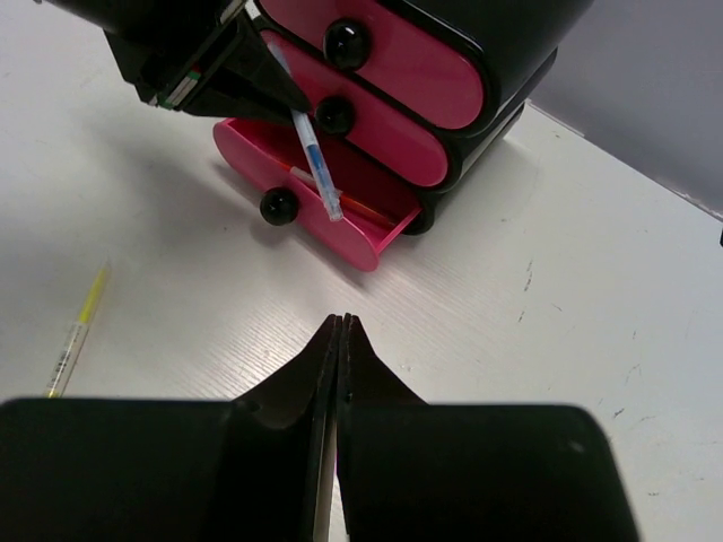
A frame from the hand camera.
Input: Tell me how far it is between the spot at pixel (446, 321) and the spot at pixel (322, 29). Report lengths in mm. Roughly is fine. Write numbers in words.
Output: two hundred thirty-three millimetres
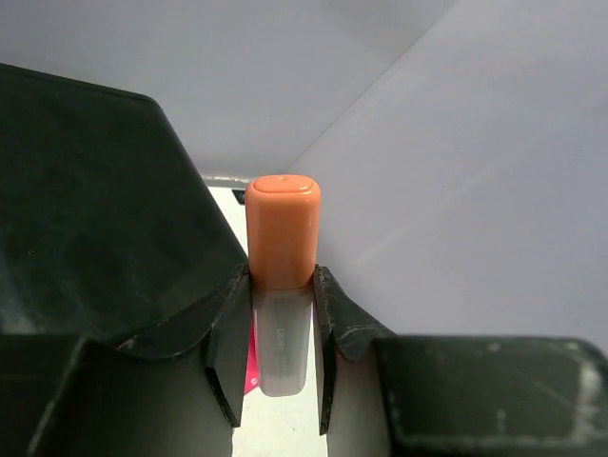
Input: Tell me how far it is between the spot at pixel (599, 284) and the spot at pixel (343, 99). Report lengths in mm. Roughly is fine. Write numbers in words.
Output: four hundred seventy-five millimetres
